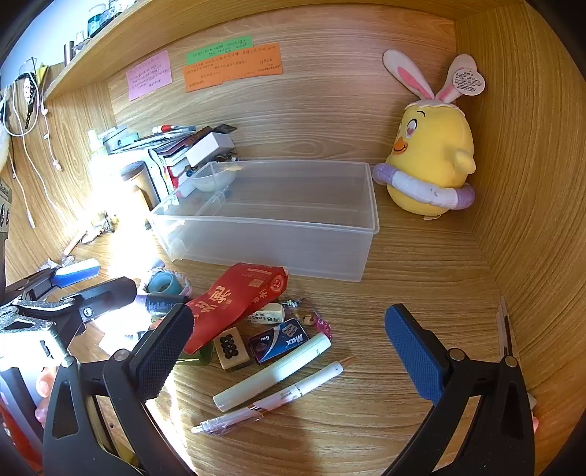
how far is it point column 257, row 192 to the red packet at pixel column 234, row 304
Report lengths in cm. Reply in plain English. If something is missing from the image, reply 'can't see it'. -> The distance is about 23.7 cm.
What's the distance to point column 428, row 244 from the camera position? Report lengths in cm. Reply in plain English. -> Maybe 26.5 cm.
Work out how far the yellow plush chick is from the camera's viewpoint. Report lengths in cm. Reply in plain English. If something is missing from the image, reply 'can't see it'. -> I'd say 22.6 cm.
